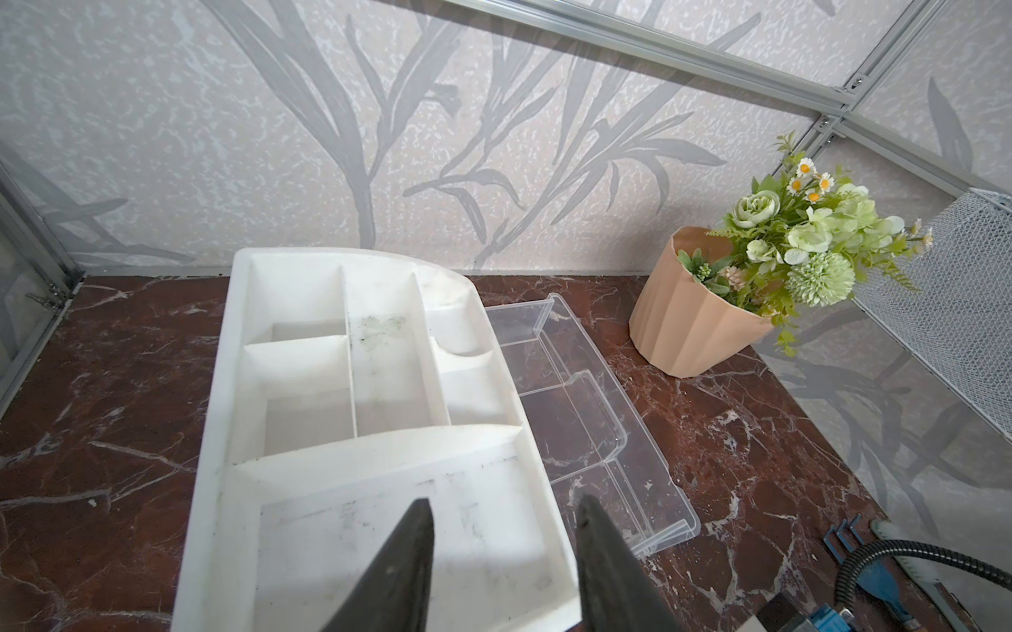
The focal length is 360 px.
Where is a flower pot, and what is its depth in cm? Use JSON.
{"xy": [690, 330], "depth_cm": 54.5}
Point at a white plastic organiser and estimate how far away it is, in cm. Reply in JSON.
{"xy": [367, 411], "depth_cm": 24.3}
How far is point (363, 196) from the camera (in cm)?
54.6
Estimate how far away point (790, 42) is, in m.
0.560
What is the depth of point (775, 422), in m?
0.630
